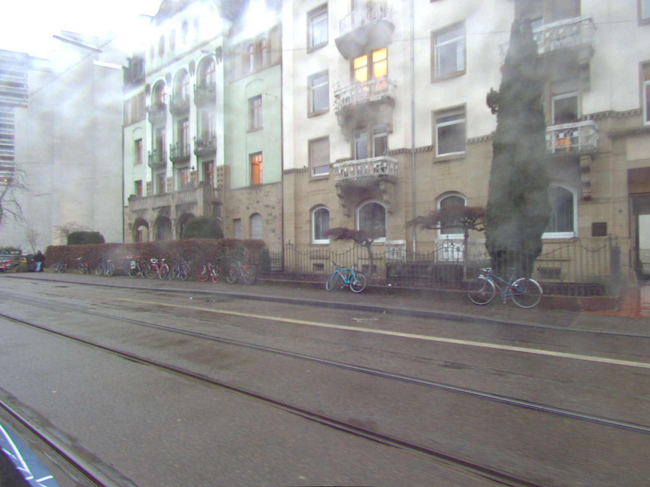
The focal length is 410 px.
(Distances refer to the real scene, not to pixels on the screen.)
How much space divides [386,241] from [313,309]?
8.76m

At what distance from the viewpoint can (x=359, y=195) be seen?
1982 cm

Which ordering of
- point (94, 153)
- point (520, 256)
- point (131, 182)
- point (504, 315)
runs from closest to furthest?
point (504, 315) < point (520, 256) < point (131, 182) < point (94, 153)

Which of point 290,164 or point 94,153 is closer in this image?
point 290,164

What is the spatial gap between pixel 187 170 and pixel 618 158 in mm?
25611

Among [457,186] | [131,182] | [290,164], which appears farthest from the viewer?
[131,182]

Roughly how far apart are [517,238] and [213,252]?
13814 millimetres

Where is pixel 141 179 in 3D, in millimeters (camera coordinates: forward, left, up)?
(34440, 15478, 5194)

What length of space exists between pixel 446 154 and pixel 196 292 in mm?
11778

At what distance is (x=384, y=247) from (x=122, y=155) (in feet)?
92.0

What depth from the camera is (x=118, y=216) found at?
41.3 meters

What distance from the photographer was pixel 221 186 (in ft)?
86.7

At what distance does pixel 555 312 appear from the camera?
30.3 feet

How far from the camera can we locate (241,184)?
85.2 feet

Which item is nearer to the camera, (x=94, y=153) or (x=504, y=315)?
(x=504, y=315)

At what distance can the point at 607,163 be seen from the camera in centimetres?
1345

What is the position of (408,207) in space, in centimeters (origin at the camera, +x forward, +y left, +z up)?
(1841, -381, 157)

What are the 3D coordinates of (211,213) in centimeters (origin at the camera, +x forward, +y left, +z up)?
(2567, 716, 183)

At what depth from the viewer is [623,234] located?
13243 mm

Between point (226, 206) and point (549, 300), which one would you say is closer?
point (549, 300)

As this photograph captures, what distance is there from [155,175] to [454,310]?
1126 inches

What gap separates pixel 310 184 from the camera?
73.4 ft

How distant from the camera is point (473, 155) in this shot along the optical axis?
16687 millimetres
